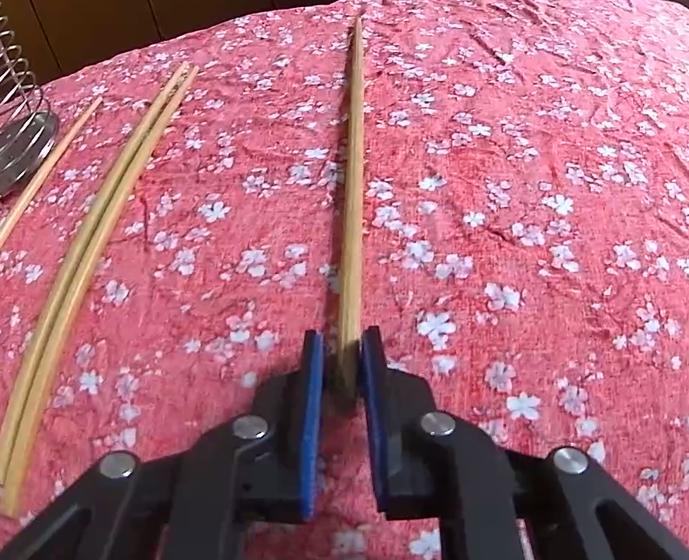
<question>What's the depth of pixel (267,432) in this frame? Answer in inches. Answer in a sentence.</question>
<answer>I'd say 3.0 inches.</answer>
<question>What's the depth of pixel (130,375) in this frame? Answer in inches. Answer in a sentence.</question>
<answer>I'd say 5.1 inches.</answer>
<question>What's the depth of pixel (447,105) in this frame? Answer in inches. Answer in a sentence.</question>
<answer>I'd say 7.8 inches.</answer>
